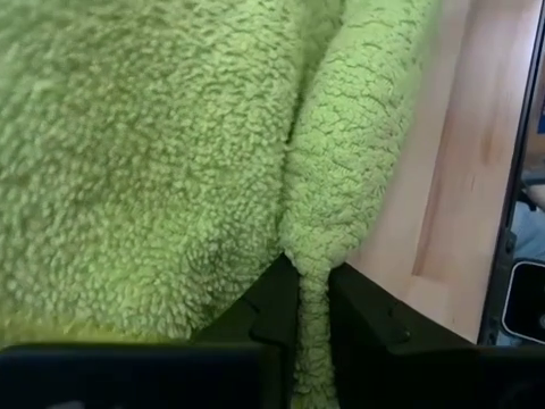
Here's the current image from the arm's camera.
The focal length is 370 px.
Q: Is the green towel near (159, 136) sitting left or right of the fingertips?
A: left
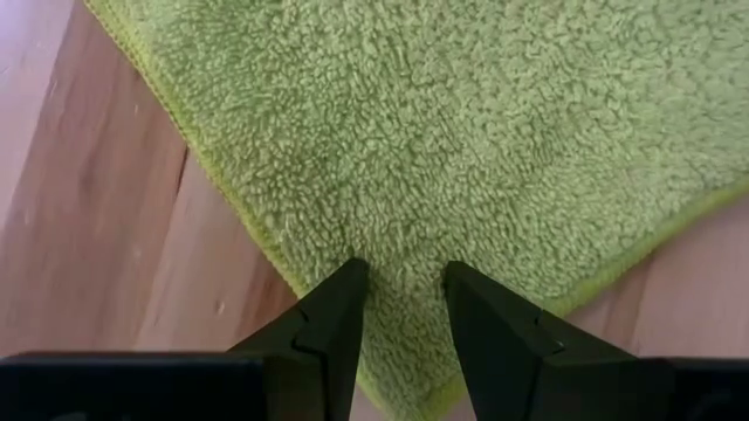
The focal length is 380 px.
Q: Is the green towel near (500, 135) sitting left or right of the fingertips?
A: right
